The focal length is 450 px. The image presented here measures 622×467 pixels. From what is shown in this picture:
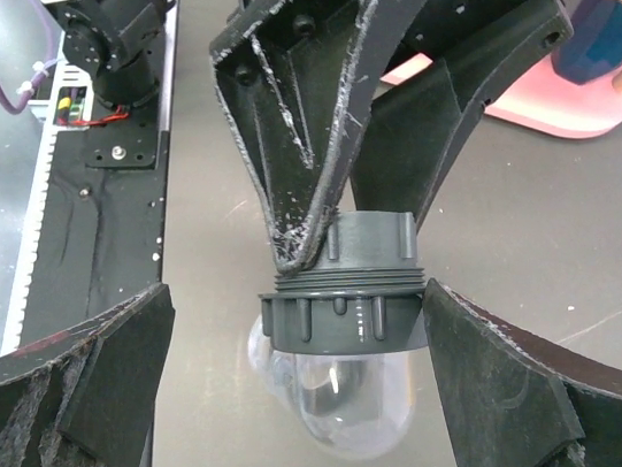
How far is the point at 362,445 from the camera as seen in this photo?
0.157 metres

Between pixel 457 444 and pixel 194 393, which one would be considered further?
pixel 194 393

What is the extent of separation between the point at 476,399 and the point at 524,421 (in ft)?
0.077

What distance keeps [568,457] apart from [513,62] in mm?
147

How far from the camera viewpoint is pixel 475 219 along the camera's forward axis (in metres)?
0.480

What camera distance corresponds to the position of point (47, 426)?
7.6cm

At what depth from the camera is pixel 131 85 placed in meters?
0.453

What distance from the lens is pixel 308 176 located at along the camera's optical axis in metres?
0.147

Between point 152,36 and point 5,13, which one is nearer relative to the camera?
point 152,36

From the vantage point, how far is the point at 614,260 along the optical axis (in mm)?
476

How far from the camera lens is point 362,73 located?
0.131 metres

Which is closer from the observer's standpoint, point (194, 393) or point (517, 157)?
point (194, 393)

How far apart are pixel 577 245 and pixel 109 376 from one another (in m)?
0.503

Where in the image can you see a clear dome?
(333, 403)

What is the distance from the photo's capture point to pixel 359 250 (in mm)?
148

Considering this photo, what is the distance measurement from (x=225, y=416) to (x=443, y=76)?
0.325 metres

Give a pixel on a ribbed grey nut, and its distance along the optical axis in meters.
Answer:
(344, 319), 0.143 meters

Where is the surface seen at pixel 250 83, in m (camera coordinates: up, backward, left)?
(0.055, -0.166, 0.023)

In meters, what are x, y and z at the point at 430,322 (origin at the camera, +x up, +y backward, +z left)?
(-0.028, -0.142, -0.038)
